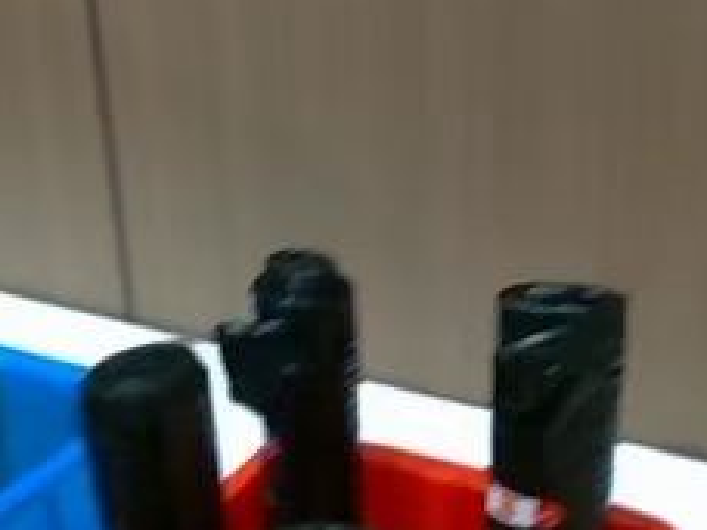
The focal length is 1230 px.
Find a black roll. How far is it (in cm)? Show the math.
Pixel: (556, 370)
Edge pixels: (488, 502), (606, 512)
Size in the image = √((606 − 488)² + (512 − 502)²) = 118 px
Physical size ≈ 4.1 cm
Depth = focal length × physical size ÷ size in the image = 1230 × 4.1 ÷ 118 = 42.7 cm
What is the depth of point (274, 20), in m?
0.643
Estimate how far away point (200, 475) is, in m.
0.380
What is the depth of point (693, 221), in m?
0.580
